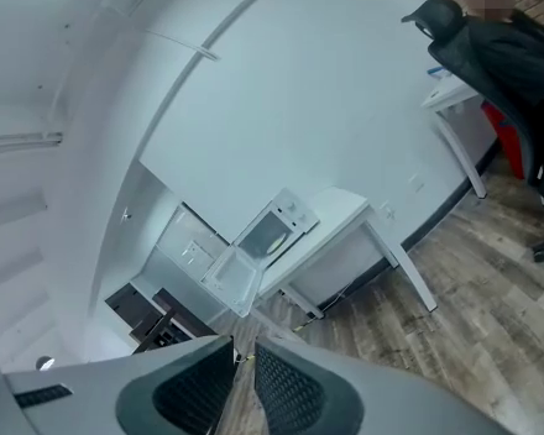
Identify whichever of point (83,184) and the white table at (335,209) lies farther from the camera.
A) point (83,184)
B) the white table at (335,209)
A)
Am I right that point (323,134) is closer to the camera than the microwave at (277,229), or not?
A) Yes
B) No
B)
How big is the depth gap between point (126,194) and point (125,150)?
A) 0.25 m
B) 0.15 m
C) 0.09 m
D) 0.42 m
A)
